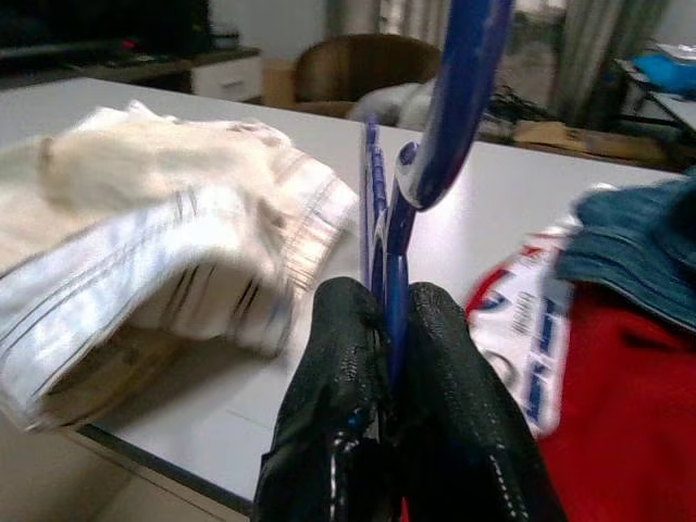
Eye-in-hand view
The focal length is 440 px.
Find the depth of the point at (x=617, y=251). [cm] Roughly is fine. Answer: 26 cm
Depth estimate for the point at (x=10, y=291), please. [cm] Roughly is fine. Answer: 21 cm
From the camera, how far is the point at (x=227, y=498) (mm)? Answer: 216 mm
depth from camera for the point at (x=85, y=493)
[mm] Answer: 830 mm
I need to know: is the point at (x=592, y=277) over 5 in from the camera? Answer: yes
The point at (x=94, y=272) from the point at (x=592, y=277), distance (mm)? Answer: 276 mm
